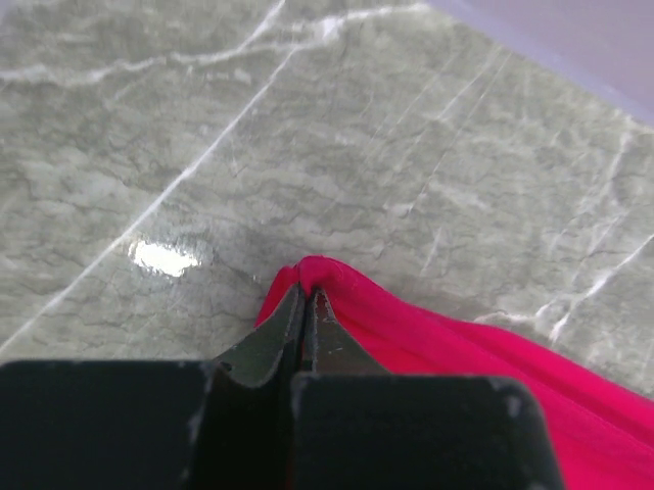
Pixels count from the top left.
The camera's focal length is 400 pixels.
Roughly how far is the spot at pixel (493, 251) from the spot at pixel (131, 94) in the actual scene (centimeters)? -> 20.5 centimeters.
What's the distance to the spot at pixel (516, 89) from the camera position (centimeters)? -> 24.2 centimeters.
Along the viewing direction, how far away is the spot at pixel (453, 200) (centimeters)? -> 22.5 centimeters.
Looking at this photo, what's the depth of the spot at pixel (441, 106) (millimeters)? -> 227 millimeters.
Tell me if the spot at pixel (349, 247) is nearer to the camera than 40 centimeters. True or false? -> True.
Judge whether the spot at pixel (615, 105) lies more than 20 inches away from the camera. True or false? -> False.
